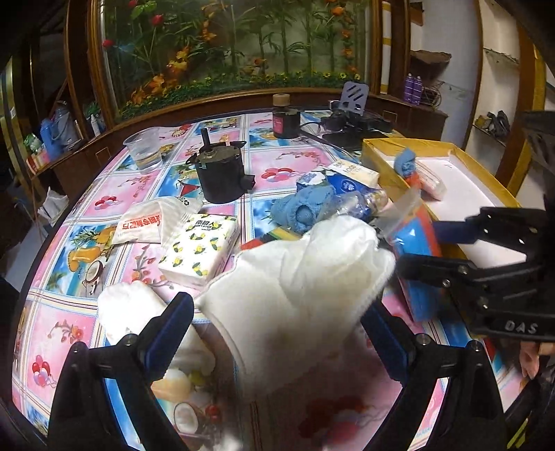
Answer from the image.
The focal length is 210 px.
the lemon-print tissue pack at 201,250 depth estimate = 17 cm
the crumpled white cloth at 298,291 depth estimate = 12 cm
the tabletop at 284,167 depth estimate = 32 cm
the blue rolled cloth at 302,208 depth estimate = 19 cm
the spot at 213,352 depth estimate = 14 cm
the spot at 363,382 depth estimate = 11 cm
